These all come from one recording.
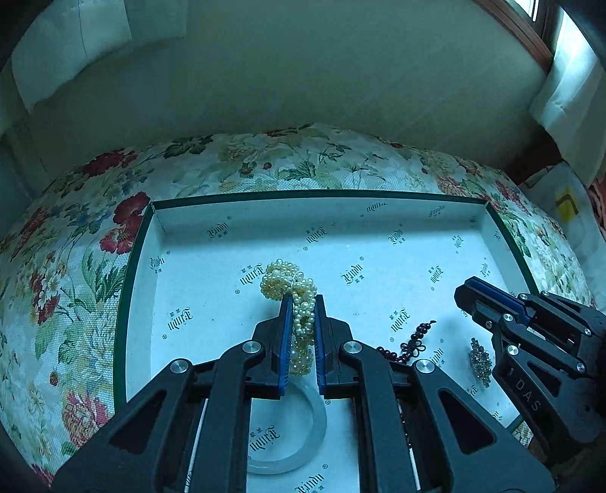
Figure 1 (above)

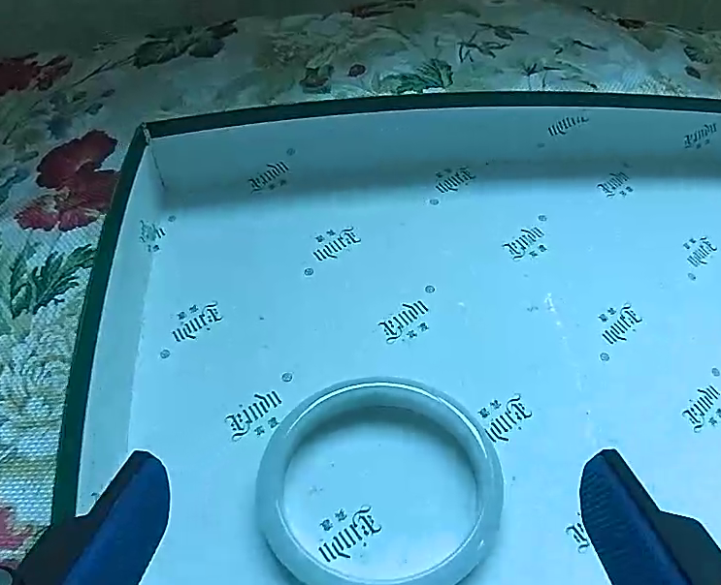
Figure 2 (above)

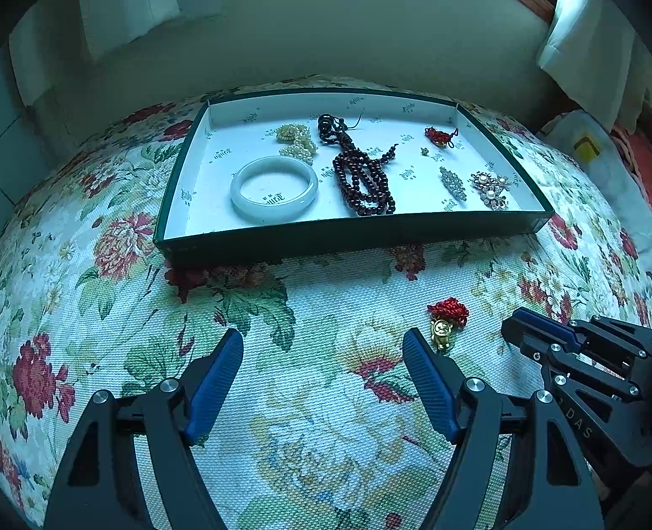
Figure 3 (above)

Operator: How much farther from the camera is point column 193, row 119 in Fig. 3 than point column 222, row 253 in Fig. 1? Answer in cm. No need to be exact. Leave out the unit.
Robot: 14
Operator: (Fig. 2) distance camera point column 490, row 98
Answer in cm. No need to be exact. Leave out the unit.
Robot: 23
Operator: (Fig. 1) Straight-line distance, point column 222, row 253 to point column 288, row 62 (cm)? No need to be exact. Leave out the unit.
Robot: 30
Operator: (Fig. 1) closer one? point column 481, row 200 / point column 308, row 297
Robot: point column 308, row 297
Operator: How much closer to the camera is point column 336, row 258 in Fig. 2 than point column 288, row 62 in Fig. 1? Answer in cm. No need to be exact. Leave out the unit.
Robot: 5
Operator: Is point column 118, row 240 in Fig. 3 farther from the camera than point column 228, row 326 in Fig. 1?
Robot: yes
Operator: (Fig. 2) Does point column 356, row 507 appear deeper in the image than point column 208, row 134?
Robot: no
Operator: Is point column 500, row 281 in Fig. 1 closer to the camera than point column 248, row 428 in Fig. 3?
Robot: no
